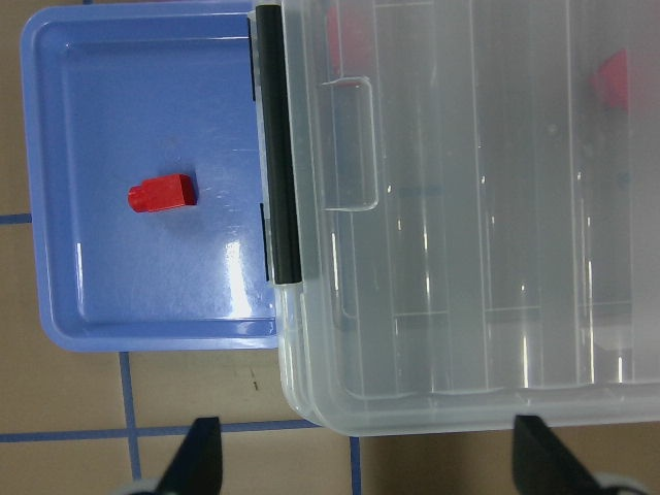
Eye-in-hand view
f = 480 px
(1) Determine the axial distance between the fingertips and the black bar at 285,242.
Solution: 156 mm
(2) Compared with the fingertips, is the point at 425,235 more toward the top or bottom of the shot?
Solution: Top
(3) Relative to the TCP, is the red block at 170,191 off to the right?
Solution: No
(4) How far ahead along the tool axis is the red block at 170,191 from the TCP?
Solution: 306 mm
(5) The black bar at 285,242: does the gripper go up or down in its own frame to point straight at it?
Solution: Up
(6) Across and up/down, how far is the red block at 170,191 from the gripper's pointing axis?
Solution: 168 mm left and 81 mm up
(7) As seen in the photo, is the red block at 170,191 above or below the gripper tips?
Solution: Above
